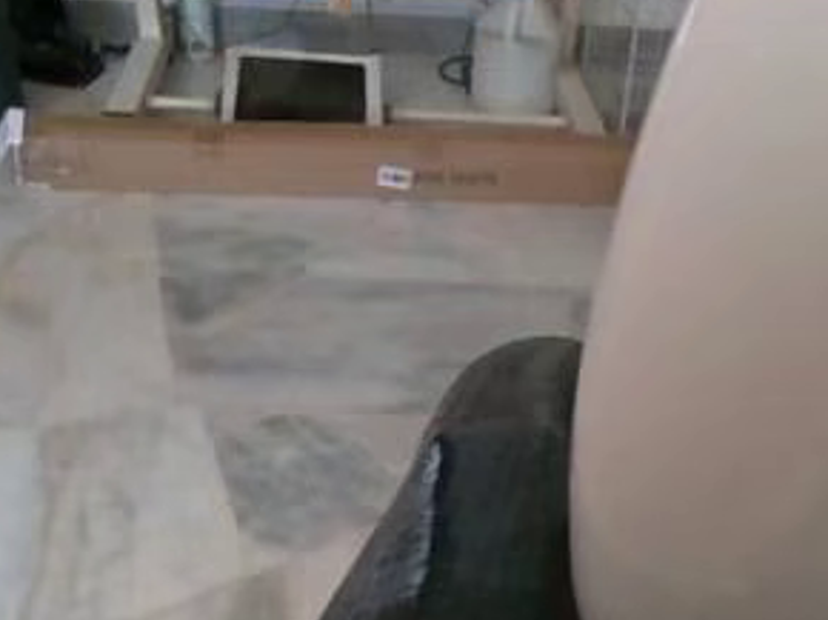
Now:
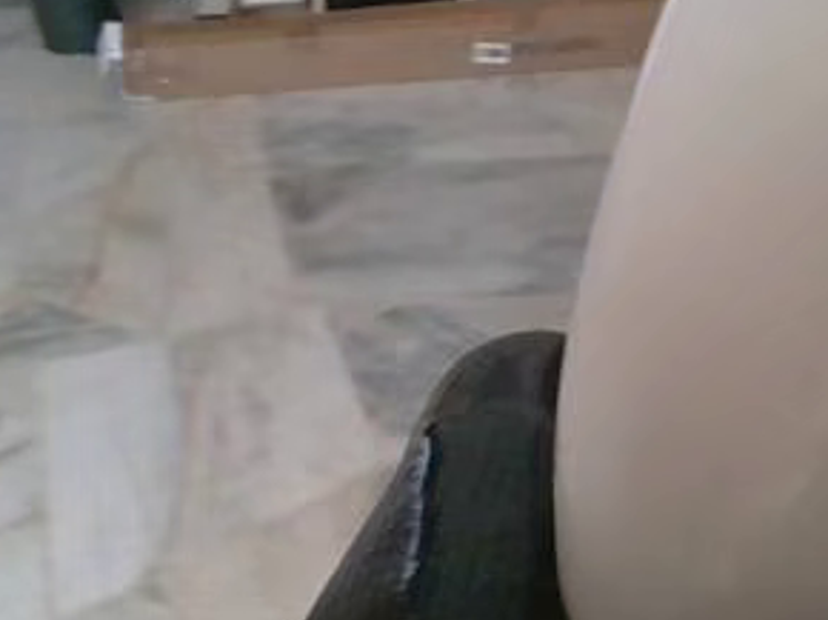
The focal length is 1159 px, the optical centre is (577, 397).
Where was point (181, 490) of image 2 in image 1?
[34, 584]
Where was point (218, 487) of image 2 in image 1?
[74, 583]
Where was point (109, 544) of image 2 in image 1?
out of view
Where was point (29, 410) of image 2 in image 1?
out of view
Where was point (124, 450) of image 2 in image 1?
out of view
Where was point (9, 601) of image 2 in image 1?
out of view
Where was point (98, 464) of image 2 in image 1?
out of view
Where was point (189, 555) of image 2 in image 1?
out of view
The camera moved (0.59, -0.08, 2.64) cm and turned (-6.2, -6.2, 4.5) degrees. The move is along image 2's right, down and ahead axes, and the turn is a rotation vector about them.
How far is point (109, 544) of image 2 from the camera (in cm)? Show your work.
Same point in image 1: out of view, so can't triangulate
Depth by eye ≈ 101.3 cm
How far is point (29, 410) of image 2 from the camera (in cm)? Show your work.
Same point in image 1: out of view, so can't triangulate
Depth by eye ≈ 114.6 cm
